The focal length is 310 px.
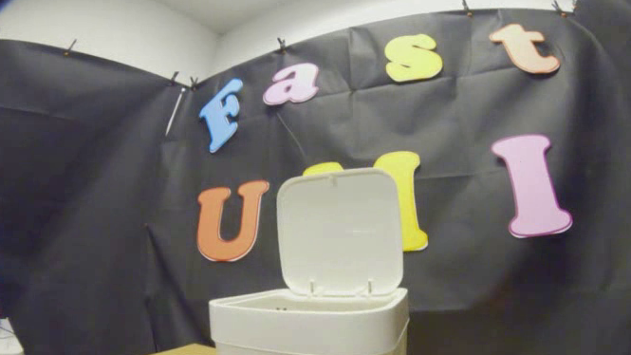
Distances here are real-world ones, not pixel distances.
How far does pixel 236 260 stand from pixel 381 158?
0.581 metres

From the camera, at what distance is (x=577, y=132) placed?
569mm

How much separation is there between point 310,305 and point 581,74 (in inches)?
38.91

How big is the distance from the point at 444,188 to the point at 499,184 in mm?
142

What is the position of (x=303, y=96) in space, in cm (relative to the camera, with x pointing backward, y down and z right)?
(-108.2, -34.1, -5.1)

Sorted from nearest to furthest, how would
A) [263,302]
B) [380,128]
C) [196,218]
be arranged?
1. [263,302]
2. [380,128]
3. [196,218]

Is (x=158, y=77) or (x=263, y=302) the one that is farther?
(x=158, y=77)

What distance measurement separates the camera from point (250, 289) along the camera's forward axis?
872mm

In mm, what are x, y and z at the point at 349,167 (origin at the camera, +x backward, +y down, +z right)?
(-866, -33, 96)

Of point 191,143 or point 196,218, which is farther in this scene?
point 191,143

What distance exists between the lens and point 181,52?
173.0cm

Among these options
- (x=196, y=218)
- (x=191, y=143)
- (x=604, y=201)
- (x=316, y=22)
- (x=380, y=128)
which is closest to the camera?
(x=604, y=201)

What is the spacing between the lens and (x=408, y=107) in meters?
0.868

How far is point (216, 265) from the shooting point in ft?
3.158

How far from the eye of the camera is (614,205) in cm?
47.2

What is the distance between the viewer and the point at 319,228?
1.444ft

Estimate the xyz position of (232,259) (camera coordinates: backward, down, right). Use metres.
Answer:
(-0.941, 0.294, -0.279)

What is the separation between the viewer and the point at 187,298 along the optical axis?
37.92 inches

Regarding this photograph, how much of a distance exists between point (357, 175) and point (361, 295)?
0.196 metres

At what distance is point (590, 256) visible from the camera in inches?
18.48

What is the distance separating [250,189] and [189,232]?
0.316m

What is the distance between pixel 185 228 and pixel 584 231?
127.1cm

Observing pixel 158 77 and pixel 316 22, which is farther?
pixel 316 22
